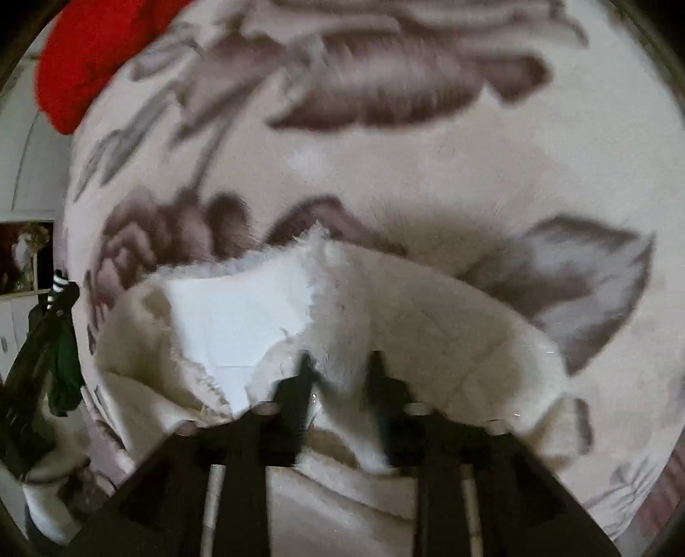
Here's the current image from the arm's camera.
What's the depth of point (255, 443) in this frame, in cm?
6.1
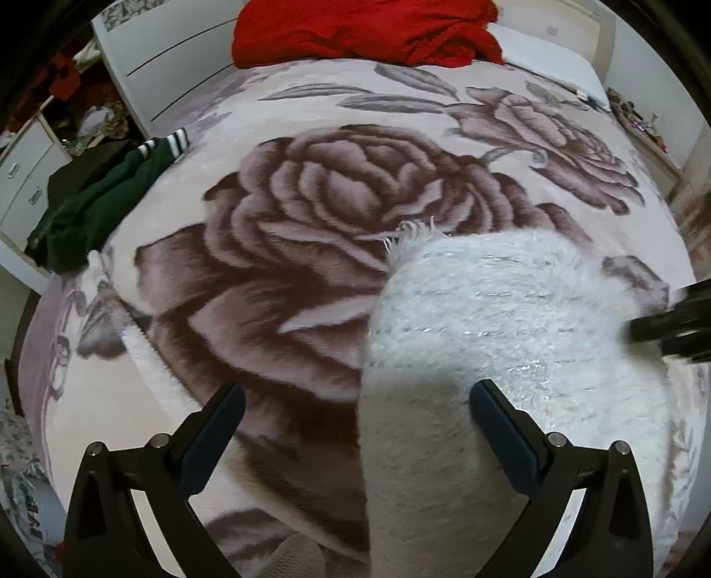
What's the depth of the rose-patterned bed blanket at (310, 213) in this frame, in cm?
26.1
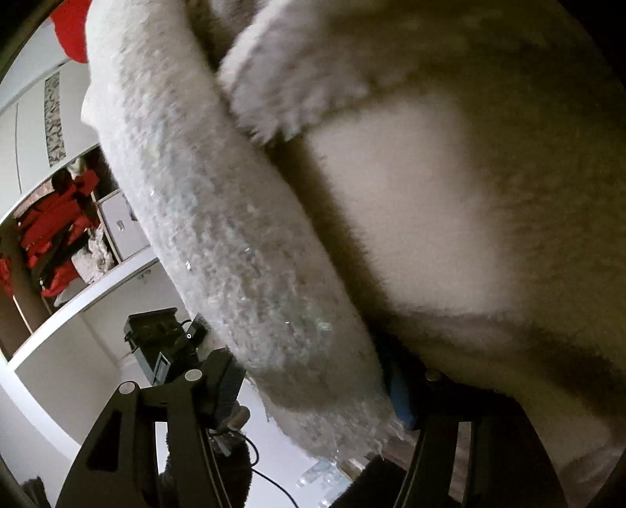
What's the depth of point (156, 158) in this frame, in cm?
7.0
